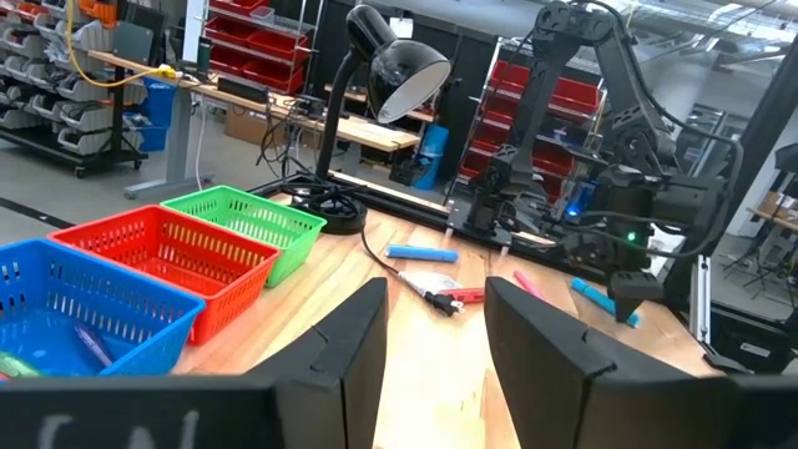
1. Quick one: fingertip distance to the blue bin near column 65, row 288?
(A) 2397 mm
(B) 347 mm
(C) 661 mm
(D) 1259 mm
(B)
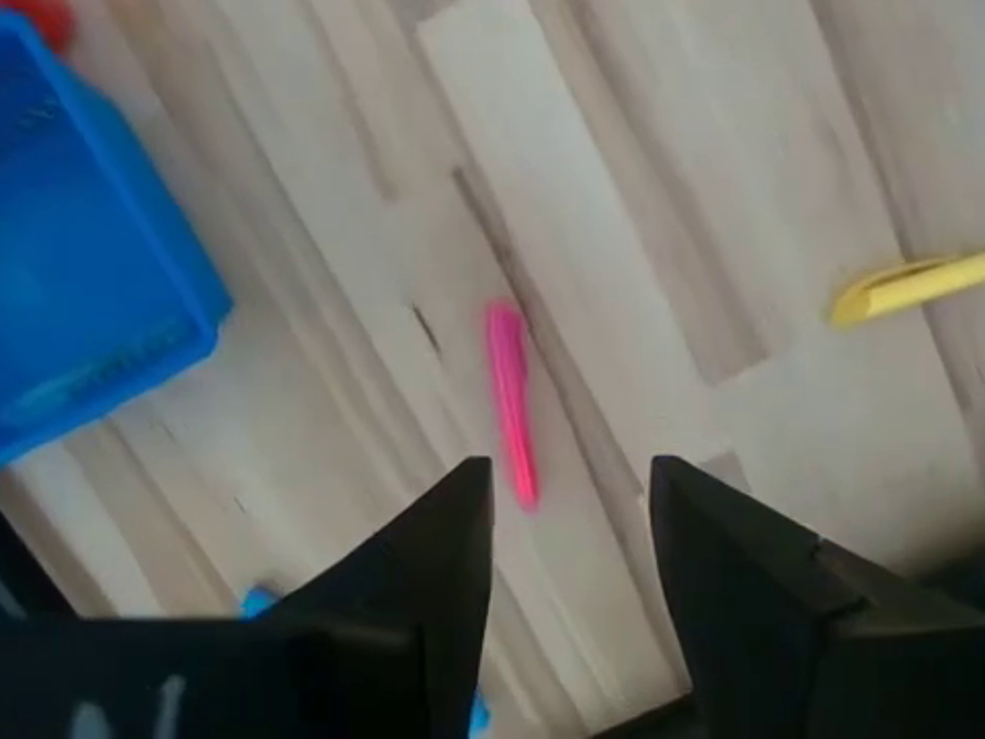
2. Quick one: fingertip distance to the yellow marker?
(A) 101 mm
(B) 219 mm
(B)
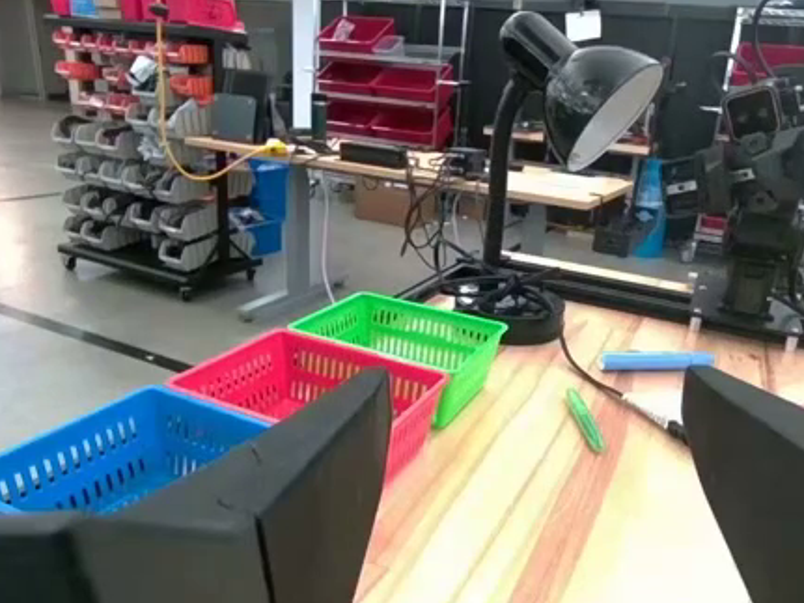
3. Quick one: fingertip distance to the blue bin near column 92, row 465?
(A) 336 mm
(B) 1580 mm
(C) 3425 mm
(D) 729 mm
(A)
